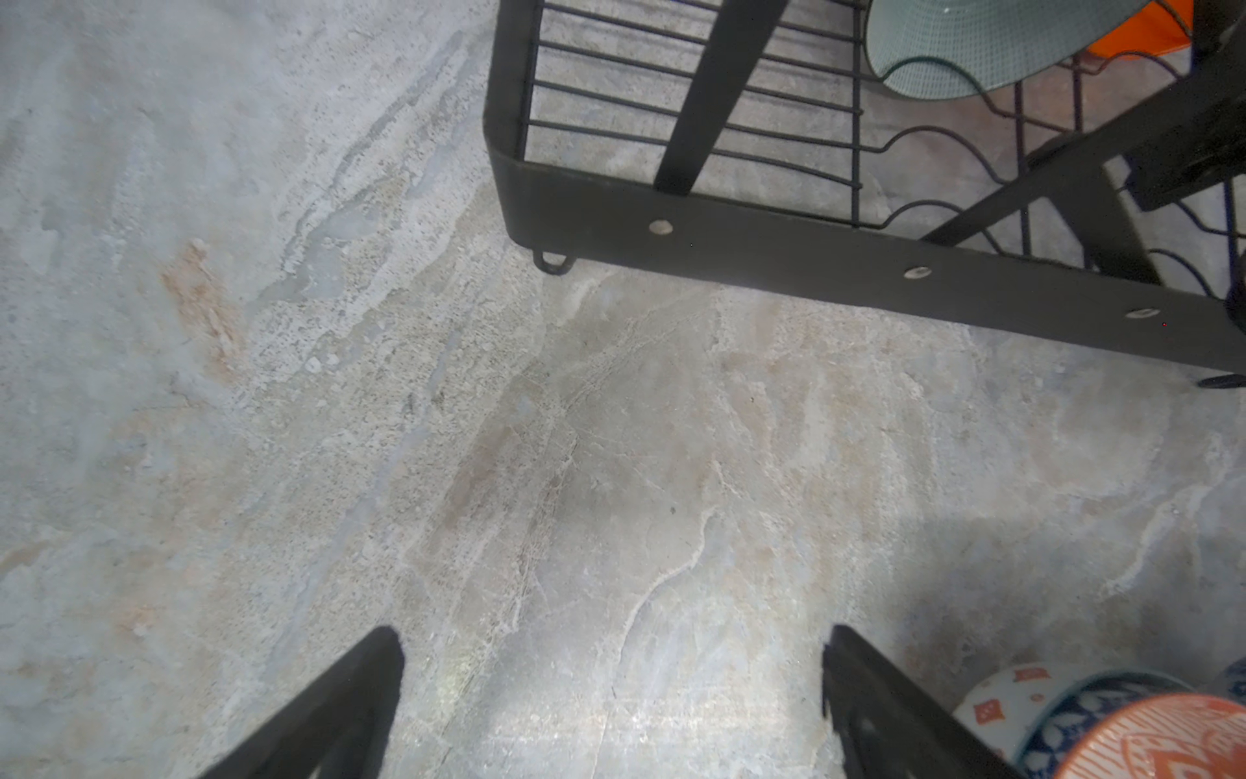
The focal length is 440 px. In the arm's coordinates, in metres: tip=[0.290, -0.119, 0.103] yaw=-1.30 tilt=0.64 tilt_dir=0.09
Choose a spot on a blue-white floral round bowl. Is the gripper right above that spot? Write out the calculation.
Blue-white floral round bowl: pixel (1118, 688)
Where the gripper would land: (580, 566)
Error right in the image ≈ 0.175 m
Error up in the image ≈ -0.032 m
Image right, in the arm's axes = (cos(yaw), sin(yaw)) = (cos(-1.30), sin(-1.30)) = (0.267, -0.964)
Image up, in the arm's axes = (-sin(yaw), cos(yaw)) = (0.964, 0.267)
Move = error right × image right + error up × image up = 0.175 × (0.267, -0.964) + (-0.032) × (0.964, 0.267) = (0.016, -0.177) m
New position = tip + move = (0.290, -0.119) + (0.016, -0.177) = (0.306, -0.296) m
Length of the move = √(0.016² + (-0.177)²) = 0.178 m
Lined up (within 0.02 m)? 0.178 ≥ 0.02, so no
